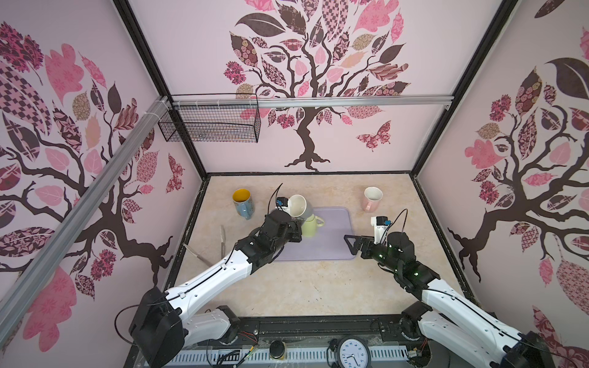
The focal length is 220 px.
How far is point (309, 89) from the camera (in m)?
0.923
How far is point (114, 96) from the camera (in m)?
0.684
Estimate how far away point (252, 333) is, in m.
0.747
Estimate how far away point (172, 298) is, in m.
0.426
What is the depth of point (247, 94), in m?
0.934
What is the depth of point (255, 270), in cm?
56.9
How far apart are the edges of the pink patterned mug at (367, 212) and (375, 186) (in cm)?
12.8
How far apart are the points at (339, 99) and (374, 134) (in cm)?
28.6
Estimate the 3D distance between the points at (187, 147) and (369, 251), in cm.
95.6
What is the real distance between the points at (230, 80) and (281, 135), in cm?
33.1
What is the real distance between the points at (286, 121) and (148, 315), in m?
0.870
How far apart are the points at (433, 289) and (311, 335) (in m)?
0.432
